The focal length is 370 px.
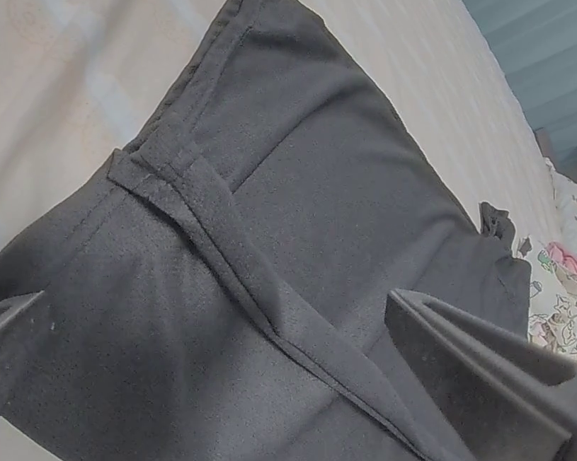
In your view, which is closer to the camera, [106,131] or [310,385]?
[106,131]

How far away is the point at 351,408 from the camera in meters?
0.215

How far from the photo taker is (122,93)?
0.139 m

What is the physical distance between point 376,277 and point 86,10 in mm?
237

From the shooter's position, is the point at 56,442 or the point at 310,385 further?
the point at 310,385

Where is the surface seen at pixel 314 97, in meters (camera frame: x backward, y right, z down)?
(-0.234, 0.019, -0.086)

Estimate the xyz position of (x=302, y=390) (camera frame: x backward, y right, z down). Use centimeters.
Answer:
(-19.0, 0.9, 8.2)

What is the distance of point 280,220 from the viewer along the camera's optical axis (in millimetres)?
201

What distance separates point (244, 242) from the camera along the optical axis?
0.172 metres

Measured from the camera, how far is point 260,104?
0.651ft

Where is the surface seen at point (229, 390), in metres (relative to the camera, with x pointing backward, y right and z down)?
(-0.161, -0.024, 0.071)

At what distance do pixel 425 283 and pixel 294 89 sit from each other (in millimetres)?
204

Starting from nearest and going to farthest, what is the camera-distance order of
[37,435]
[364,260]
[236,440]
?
[37,435]
[236,440]
[364,260]

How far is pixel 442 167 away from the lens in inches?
16.12

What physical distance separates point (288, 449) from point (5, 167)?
179mm

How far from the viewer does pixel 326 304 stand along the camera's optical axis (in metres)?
0.221

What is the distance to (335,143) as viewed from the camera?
0.253 metres

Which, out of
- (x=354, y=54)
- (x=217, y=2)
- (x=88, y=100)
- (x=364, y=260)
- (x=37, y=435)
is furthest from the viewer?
(x=354, y=54)

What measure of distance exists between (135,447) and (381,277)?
0.608 ft

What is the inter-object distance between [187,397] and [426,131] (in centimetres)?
35.9

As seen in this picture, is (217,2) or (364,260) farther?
(364,260)

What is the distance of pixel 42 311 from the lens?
0.090 m

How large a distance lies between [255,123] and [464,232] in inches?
11.58
